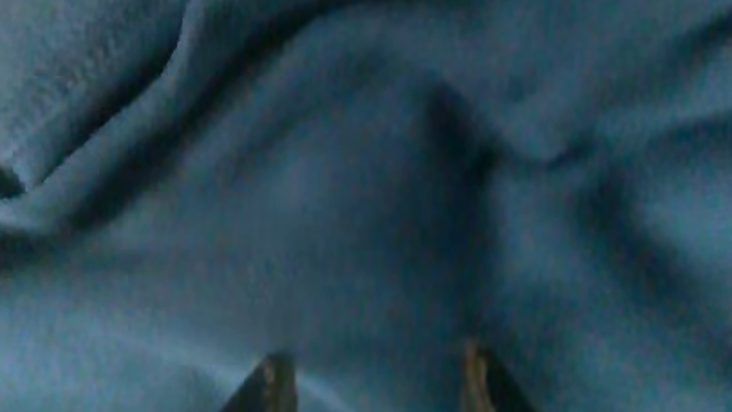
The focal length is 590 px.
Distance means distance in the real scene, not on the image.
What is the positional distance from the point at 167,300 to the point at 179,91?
0.197 ft

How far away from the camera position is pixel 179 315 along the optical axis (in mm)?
169

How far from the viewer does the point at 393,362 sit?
6.49 inches

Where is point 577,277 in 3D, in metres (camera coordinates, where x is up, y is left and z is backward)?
(-0.019, -0.056, -0.157)

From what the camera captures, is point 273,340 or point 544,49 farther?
point 273,340

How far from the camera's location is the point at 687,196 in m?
0.147

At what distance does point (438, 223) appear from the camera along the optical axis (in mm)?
160

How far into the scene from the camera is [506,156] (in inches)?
6.10

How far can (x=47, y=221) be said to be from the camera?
0.174m

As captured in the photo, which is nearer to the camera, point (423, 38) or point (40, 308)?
point (423, 38)

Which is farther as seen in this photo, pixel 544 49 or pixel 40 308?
pixel 40 308

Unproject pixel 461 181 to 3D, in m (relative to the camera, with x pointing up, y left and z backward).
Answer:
(0.007, -0.026, -0.158)

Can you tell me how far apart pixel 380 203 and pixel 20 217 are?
0.360ft

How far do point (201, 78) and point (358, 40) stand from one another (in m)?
0.044

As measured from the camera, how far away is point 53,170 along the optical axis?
0.564 feet

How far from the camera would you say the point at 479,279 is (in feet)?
0.530

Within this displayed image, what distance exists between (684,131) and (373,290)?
89mm

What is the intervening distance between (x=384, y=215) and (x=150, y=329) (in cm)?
7.7

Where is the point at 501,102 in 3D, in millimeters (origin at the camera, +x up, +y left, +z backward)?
(27, -35, -151)

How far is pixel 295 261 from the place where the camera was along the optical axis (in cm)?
16.4

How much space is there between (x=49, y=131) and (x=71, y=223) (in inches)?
1.10
